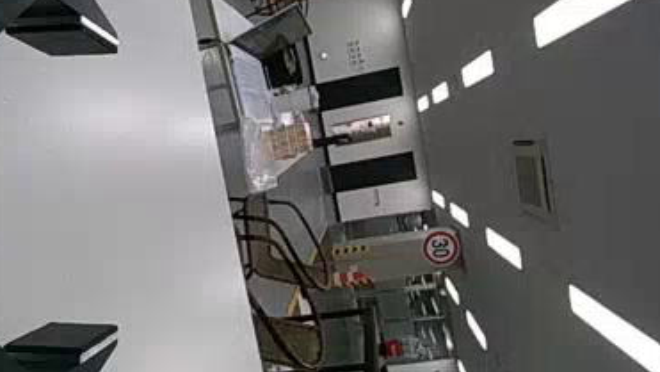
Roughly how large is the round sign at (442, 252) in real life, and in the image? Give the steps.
Actual span ≈ 46.5 cm
Endpoints: (442, 228), (442, 266)
Apparent span = 266 − 228 = 38 px
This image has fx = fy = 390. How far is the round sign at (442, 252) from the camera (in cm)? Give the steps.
Distance = focal length × actual span / apparent span = 390 × 46.5 / 38 = 477.2 cm
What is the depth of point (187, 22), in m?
0.607
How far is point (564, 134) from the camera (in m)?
3.235
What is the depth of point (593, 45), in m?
2.669
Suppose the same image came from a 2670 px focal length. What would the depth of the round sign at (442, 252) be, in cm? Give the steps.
Distance = focal length × actual span / apparent span = 2670 × 46.5 / 38 = 3267.2 cm
